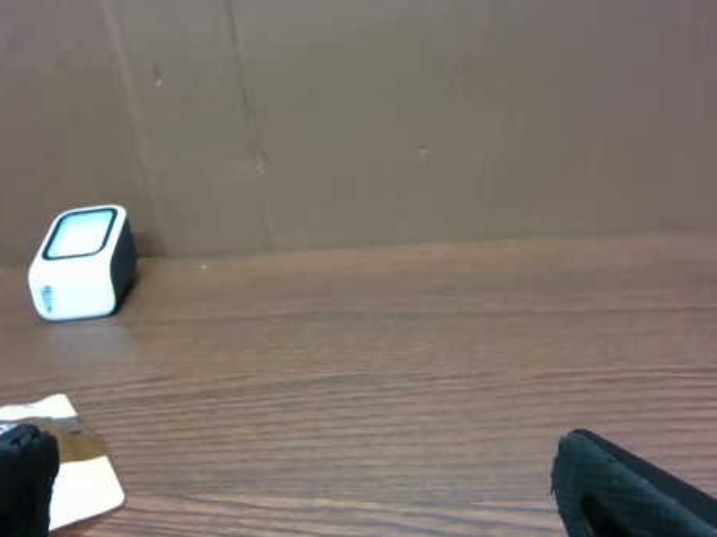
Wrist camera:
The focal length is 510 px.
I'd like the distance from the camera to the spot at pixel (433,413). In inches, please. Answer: Around 14.3 in.
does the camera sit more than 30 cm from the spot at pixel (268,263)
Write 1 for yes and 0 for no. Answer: 1
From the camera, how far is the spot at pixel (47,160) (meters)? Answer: Around 0.620 m.
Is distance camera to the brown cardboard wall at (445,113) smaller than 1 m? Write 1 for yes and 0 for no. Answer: 1
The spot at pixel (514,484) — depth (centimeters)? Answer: Around 30.6 cm.
